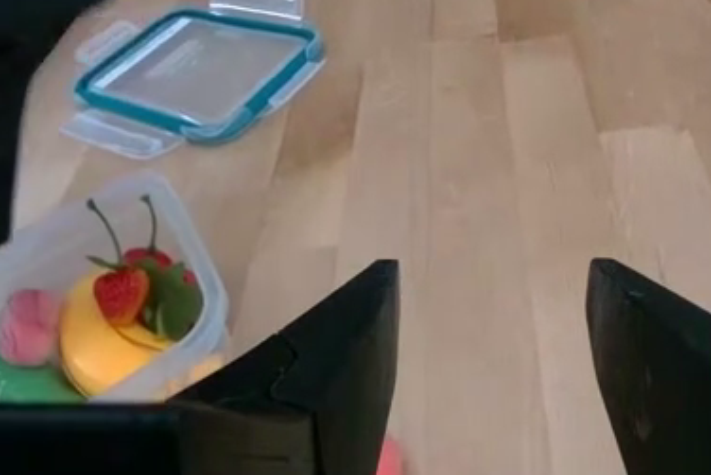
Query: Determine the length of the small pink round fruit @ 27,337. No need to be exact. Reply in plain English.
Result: Based on the photo, the length of the small pink round fruit @ 27,337 is estimated at 3 cm.
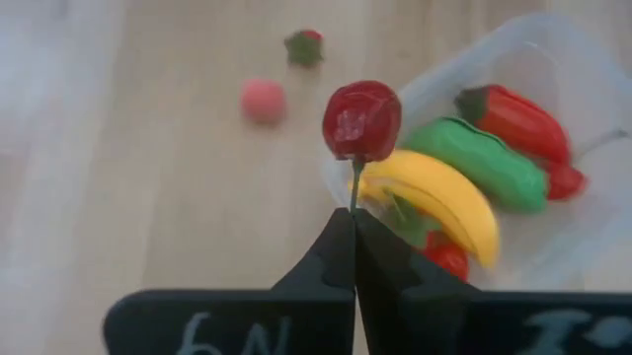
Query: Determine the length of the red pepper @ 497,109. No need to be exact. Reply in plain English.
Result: Based on the photo, the length of the red pepper @ 497,109 is estimated at 8 cm.
